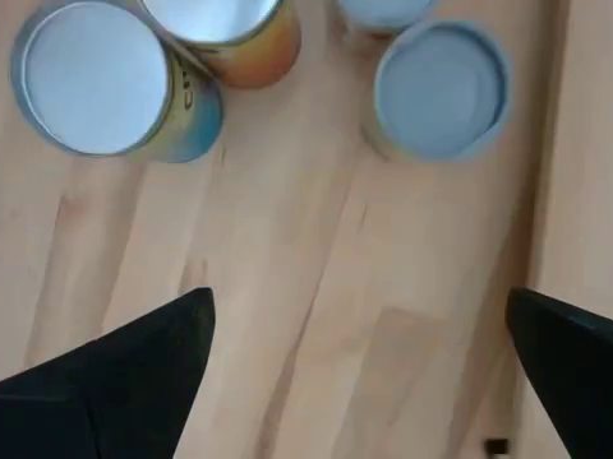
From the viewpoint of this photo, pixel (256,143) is 0.27 m away.
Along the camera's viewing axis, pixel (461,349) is 0.29 m out.
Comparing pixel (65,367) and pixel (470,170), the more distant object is pixel (470,170).
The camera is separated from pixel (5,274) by 0.29 m.
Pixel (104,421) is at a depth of 0.06 m.
